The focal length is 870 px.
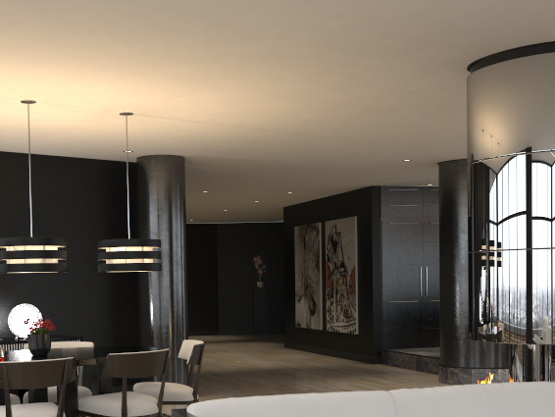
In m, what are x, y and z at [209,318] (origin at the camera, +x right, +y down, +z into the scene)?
(-1.65, 2.67, 20.94)

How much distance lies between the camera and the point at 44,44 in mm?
5159

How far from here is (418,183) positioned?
44.4 ft

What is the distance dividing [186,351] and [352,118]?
2528 millimetres

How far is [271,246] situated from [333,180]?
28.7ft

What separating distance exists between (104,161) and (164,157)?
0.76m

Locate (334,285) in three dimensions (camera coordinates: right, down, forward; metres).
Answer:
(0.96, 1.29, 14.63)

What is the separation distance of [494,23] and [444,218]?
19.6ft

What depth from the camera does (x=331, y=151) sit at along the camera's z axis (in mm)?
9869

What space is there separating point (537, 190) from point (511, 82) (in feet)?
2.31

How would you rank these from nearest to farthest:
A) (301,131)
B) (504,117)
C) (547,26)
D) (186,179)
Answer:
1. (547,26)
2. (504,117)
3. (301,131)
4. (186,179)

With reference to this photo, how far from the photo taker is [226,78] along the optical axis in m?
6.21

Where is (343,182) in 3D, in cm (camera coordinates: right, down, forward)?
(96, -37, 1296)

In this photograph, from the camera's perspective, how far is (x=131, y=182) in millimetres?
10142

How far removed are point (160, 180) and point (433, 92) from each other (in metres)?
3.72

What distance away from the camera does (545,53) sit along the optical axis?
18.4 ft

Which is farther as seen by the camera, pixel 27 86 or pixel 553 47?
pixel 27 86

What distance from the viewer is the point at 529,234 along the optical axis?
5.56 metres

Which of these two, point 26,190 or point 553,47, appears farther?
point 26,190

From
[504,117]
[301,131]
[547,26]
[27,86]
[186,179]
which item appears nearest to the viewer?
[547,26]

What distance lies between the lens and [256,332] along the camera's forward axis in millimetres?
20782

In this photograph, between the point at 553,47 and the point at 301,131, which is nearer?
the point at 553,47

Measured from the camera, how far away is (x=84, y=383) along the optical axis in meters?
9.47
